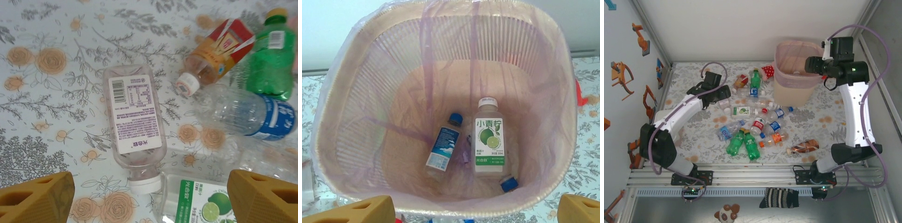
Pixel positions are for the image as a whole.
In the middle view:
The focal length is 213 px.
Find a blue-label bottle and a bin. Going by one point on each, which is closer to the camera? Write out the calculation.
Blue-label bottle: at (443, 146), depth ≈ 43.2 cm
Bin: at (560, 81), depth ≈ 22.3 cm
Compare the depths: 22.3 < 43.2
Answer: bin
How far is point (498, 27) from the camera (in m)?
0.279
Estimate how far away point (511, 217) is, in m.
0.434
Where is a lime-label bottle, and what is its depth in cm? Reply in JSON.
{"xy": [489, 140], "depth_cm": 39.5}
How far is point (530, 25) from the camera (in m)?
0.257
